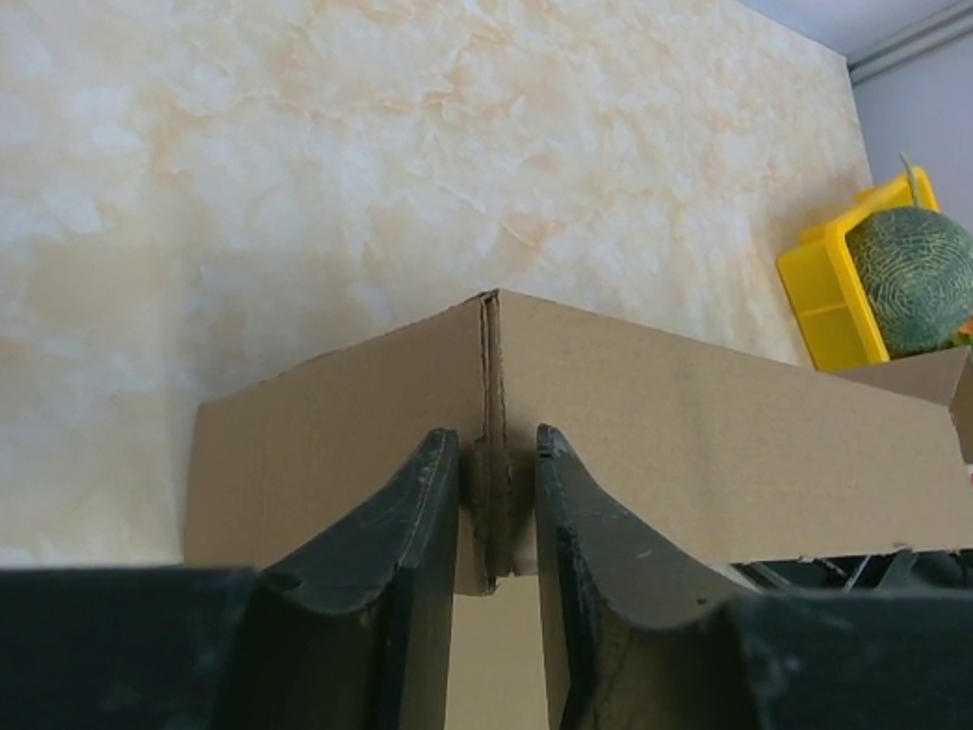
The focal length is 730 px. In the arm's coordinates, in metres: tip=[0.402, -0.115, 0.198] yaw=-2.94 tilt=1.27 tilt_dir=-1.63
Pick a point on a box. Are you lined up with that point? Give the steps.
Box: at (754, 459)
Spot straight below the gripper: (495, 447)
Gap right in the image ≈ 0.089 m
Gap up in the image ≈ 0.006 m
Image right, in the arm's axes = (cos(yaw), sin(yaw)) = (cos(-2.94), sin(-2.94)) = (-0.980, -0.200)
Image up, in the arm's axes = (-sin(yaw), cos(yaw)) = (0.200, -0.980)
Move = gap right · image right + gap up · image up = 0.089 · (-0.980, -0.200) + 0.006 · (0.200, -0.980) = (-0.086, -0.024) m
Target = tip + move = (0.402, -0.115) + (-0.086, -0.024) = (0.316, -0.139) m
Length of the move = √((-0.086)² + (-0.024)²) = 0.089 m
Lined up (within 0.02 m)? 0.089 ≥ 0.02, so no
